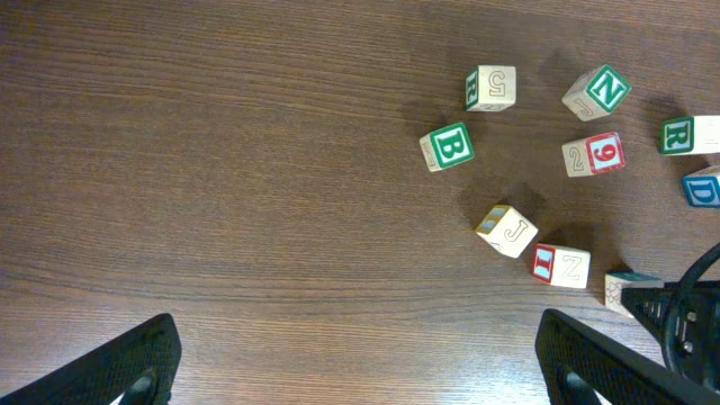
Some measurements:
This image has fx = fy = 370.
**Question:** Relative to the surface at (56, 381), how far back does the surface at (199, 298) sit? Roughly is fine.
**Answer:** 242 millimeters

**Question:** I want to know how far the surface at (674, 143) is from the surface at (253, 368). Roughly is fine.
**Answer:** 412 millimeters

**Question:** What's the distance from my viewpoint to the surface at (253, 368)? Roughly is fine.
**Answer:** 307 millimeters

